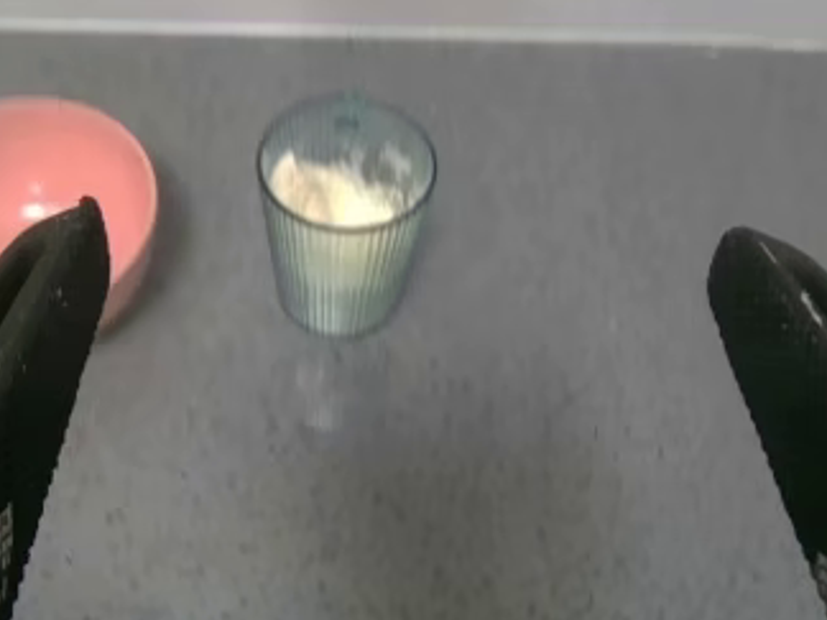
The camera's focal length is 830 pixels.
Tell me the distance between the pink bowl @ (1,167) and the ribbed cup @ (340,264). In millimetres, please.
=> 207 mm
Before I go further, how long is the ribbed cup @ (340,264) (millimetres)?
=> 124 mm
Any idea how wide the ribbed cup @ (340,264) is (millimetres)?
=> 71 mm
